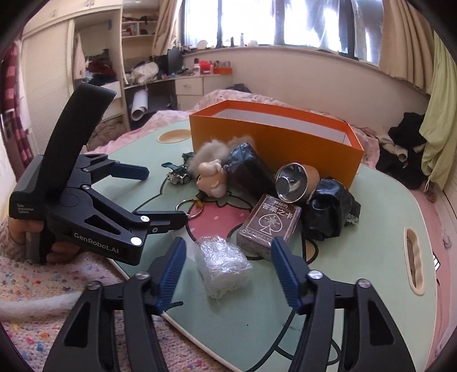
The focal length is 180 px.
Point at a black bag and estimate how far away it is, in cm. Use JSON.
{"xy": [243, 167], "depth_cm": 15.1}
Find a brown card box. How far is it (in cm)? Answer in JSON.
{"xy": [272, 219], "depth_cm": 14.2}
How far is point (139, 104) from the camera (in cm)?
143.0
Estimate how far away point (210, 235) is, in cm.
15.6
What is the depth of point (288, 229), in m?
0.134
